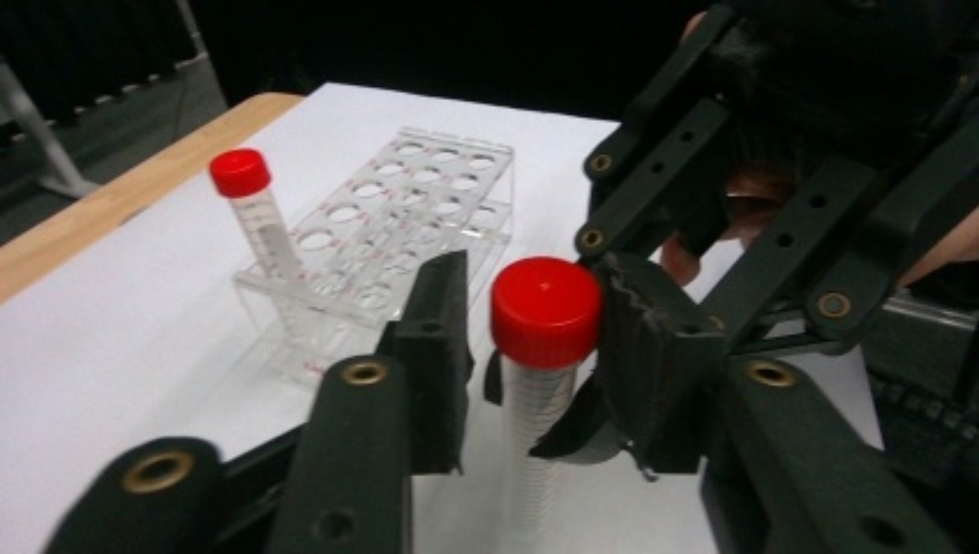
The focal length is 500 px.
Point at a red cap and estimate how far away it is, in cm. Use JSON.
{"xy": [546, 296], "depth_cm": 9.0}
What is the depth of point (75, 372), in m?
0.27
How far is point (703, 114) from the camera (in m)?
0.13
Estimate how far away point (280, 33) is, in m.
1.32
